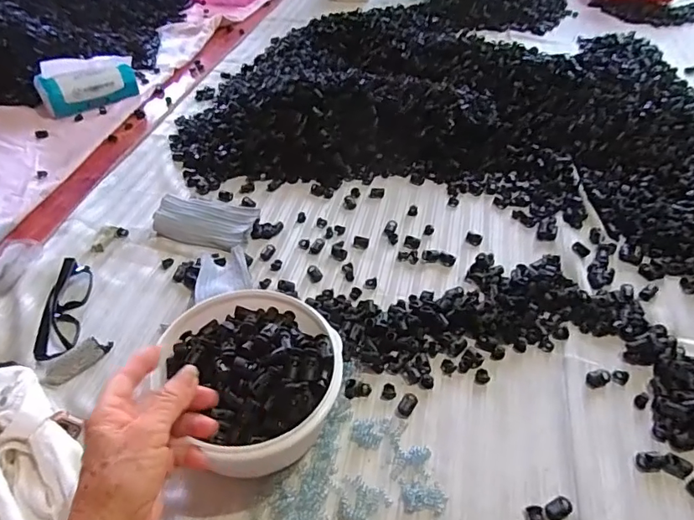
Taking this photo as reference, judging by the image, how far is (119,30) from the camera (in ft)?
3.622

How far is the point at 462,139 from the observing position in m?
0.745

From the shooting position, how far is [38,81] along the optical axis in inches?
34.31

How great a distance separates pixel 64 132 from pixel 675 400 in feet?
3.129

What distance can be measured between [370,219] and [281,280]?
0.158 meters

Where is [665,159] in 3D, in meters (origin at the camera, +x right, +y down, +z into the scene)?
(0.447, -0.142, 0.736)

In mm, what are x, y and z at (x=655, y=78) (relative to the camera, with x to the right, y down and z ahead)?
(485, -288, 821)

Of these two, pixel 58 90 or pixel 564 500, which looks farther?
pixel 58 90

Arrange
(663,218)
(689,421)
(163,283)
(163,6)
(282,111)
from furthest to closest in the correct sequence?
(163,6) → (282,111) → (663,218) → (163,283) → (689,421)

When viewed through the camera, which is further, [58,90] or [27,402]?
[58,90]

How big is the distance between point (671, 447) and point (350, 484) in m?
0.282

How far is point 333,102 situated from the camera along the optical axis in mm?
752

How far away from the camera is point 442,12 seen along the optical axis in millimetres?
1187

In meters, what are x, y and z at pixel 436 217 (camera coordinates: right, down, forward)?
(0.118, -0.058, 0.676)

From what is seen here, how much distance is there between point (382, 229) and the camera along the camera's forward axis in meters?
0.655

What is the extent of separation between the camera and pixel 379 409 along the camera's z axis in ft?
1.562

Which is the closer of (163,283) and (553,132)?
(163,283)

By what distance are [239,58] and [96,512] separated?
3.202ft

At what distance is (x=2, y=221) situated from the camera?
66.9 cm

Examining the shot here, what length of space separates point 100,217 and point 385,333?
0.429 meters

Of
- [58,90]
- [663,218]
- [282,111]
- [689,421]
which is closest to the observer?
[689,421]

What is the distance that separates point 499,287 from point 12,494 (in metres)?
0.502

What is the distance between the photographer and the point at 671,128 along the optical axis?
2.477 ft
